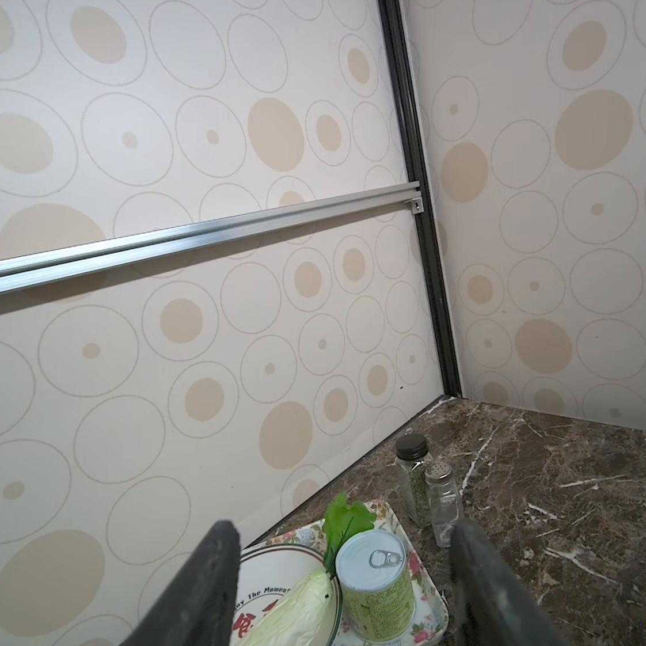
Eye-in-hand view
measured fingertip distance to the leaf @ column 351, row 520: 37.9 centimetres.
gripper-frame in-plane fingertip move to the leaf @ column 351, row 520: Right by 1.6 centimetres; down by 29.6 centimetres.
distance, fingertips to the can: 34.5 centimetres.
